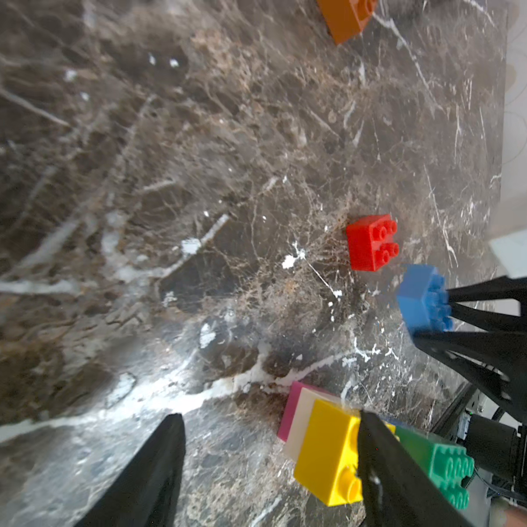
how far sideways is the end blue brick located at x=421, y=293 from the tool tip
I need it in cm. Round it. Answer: From here, 11 centimeters to the right.
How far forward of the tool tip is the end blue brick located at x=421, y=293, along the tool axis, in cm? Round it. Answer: 11 centimeters forward.
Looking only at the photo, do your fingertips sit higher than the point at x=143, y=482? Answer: Yes.
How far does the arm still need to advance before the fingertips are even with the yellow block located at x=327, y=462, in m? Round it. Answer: 0.01 meters or so.
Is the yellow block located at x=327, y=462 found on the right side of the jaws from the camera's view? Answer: Yes.
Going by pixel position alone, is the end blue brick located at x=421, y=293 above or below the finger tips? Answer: In the photo, the end blue brick located at x=421, y=293 is above the finger tips.
